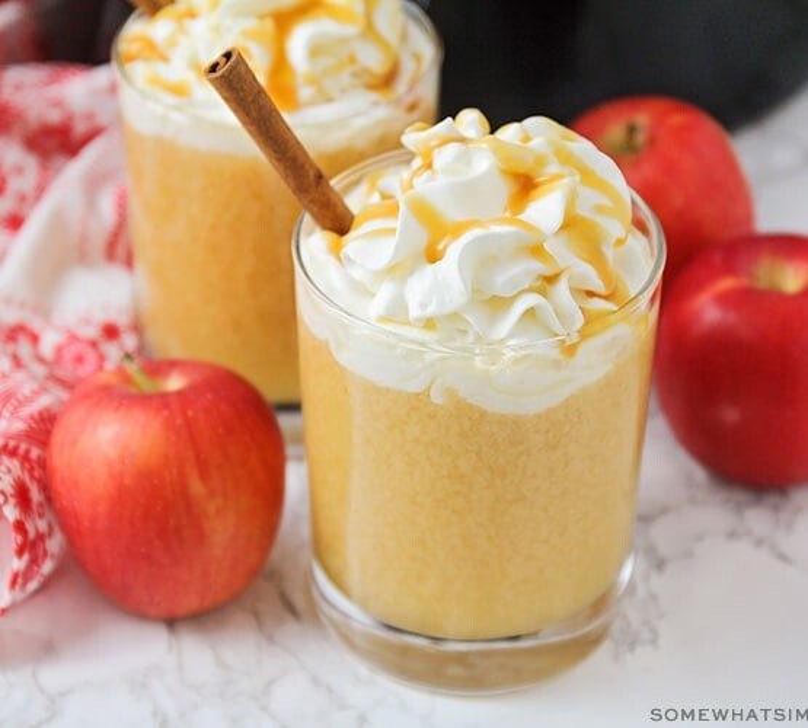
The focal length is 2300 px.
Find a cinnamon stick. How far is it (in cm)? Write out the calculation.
Position in the image: (277, 140)
Edge pixels: (217, 58), (344, 233)
Apparent size = √((344 − 217)² + (233 − 58)²) = 216 px
Actual size ≈ 5.0 cm
Depth = focal length × actual size ÷ apparent size = 2300 × 5.0 ÷ 216 = 53.2 cm
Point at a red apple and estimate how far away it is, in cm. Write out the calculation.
Position in the image: (168, 484)
Edge pixels: (150, 361), (188, 615)
Apparent size = √((188 − 150)² + (615 − 361)²) = 257 px
Actual size ≈ 6.3 cm
Depth = focal length × actual size ÷ apparent size = 2300 × 6.3 ÷ 257 = 56.4 cm
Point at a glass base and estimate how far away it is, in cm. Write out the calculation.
Position in the image: (466, 654)
Edge pixels: (329, 628), (597, 645)
Apparent size = √((597 − 329)² + (645 − 628)²) = 269 px
Actual size ≈ 6.6 cm
Depth = focal length × actual size ÷ apparent size = 2300 × 6.6 ÷ 269 = 56.4 cm
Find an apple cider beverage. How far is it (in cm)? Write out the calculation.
Position in the image: (478, 398)
Edge pixels: (456, 686), (486, 123)
Apparent size = √((486 − 456)² + (686 − 123)²) = 564 px
Actual size ≈ 12.9 cm
Depth = focal length × actual size ÷ apparent size = 2300 × 12.9 ÷ 564 = 52.6 cm
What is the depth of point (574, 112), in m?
0.728
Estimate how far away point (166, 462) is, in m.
0.560
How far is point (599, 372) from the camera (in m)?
0.518
